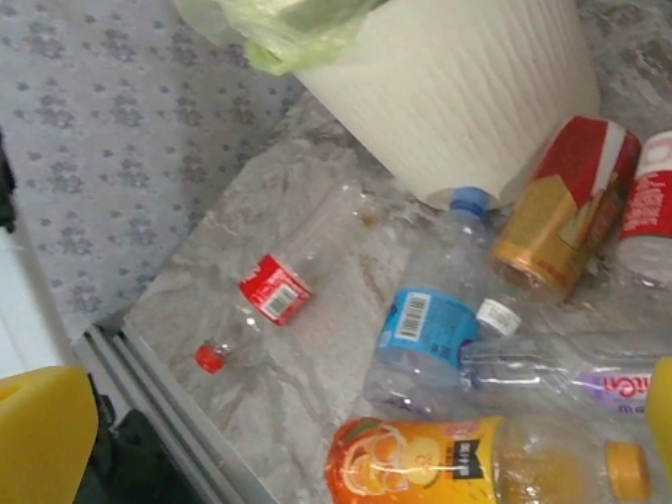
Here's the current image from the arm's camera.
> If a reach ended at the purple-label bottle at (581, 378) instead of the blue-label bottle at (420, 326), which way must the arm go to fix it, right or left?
left
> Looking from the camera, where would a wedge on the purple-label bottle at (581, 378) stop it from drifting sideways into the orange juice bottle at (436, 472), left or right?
left
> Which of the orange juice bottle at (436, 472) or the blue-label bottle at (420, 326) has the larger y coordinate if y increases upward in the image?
the blue-label bottle
